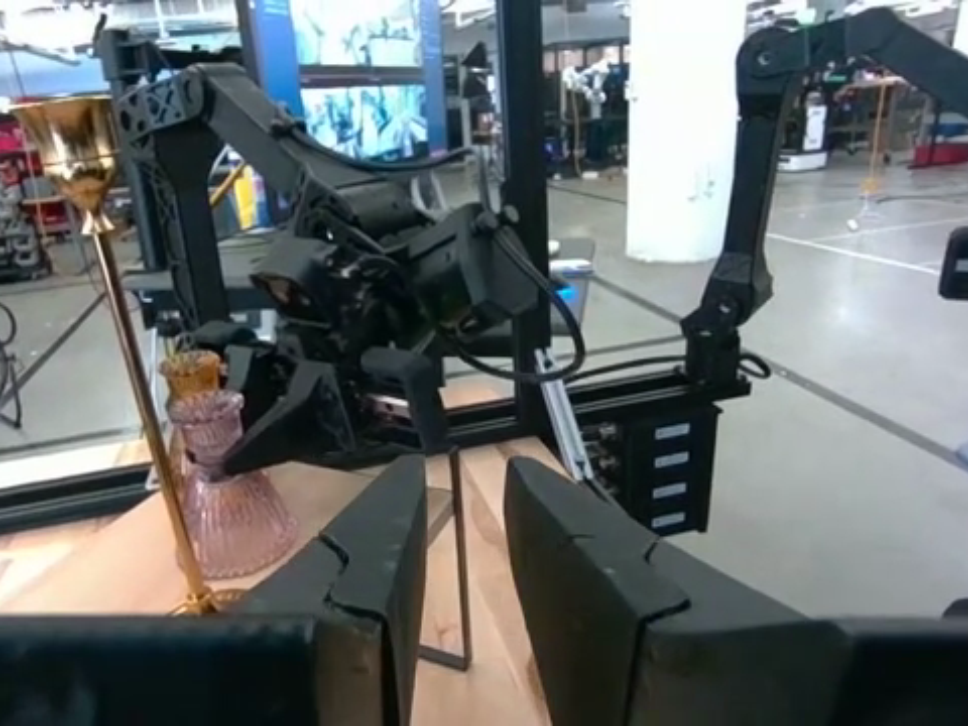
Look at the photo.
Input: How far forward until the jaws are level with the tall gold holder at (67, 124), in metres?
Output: About 0.14 m, forward only.
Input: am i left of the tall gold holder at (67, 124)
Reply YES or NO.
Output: NO.
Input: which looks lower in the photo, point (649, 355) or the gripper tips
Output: The gripper tips are lower in the photo.
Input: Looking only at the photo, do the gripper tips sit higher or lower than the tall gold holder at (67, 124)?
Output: In the photo, the gripper tips appear lower than the tall gold holder at (67, 124).
